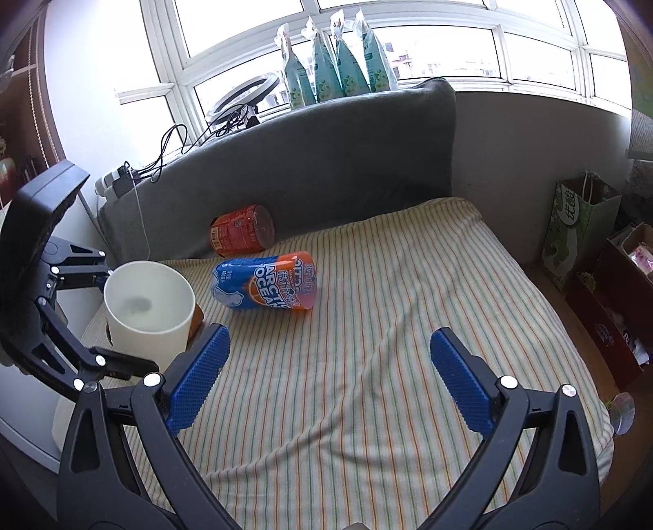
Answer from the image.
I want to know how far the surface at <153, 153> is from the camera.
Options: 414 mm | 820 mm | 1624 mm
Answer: 820 mm
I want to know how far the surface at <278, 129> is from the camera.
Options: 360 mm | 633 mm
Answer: 360 mm
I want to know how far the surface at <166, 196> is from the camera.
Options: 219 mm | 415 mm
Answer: 415 mm
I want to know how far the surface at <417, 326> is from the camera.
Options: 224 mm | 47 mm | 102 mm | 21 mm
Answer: 224 mm
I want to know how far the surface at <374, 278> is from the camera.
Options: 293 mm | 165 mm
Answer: 293 mm
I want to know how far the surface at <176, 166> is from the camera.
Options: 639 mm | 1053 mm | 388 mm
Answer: 388 mm
